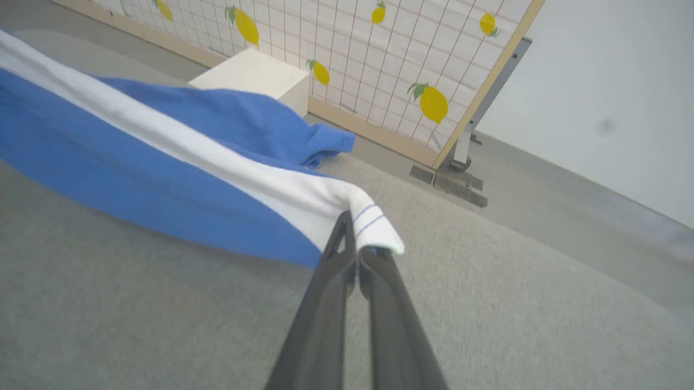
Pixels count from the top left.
How far from the camera would you say the point at (198, 362) is? (in cm)
Answer: About 17.0 cm.
Range to the point at (443, 94)? (in cm)
Answer: Depth: 66.9 cm.
The point at (515, 309): less than 10 cm from camera?
Answer: no
Compute the depth of the point at (619, 249) in camera coordinates. (in cm)
Answer: Around 77.3 cm.
Out of the point at (493, 277) and the point at (450, 193), which one is the farther away?
Answer: The point at (450, 193) is deeper.
Is the camera more than 100 cm away from the point at (577, 56)?
Answer: no
